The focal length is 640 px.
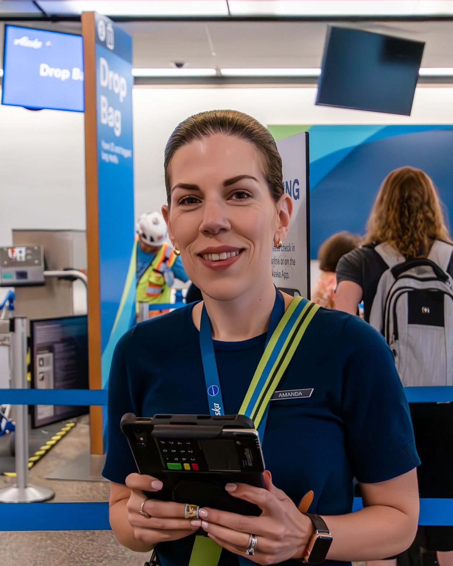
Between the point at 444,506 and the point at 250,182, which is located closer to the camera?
the point at 250,182

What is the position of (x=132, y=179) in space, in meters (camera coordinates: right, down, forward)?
(-0.78, -0.85, 5.28)

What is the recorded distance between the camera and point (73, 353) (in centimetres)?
458

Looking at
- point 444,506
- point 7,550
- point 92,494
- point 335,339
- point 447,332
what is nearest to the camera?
point 335,339

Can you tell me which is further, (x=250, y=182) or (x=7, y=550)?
(x=7, y=550)

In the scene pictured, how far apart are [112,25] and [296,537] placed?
181 inches

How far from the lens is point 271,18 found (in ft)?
19.7

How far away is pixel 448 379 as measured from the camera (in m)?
2.56

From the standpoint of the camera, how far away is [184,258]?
1061mm

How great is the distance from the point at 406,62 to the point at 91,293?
251cm

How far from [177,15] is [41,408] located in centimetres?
375

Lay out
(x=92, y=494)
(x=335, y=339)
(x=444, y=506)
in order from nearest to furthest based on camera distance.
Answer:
(x=335, y=339) → (x=444, y=506) → (x=92, y=494)

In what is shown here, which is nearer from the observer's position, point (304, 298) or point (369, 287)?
point (304, 298)

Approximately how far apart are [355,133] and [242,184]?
731cm

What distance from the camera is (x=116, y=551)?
3372mm

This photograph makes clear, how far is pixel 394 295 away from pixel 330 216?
216 inches

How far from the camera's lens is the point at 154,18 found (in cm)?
589

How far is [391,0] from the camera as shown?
5.31 m

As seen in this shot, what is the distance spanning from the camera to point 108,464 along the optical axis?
1093 millimetres

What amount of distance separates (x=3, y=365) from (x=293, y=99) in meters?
5.20

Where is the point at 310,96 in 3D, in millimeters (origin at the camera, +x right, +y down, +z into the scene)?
(1053, -2337, 8092)

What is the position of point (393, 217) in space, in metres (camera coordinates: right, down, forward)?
(0.68, -0.27, 2.61)

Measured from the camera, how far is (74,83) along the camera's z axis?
467 centimetres
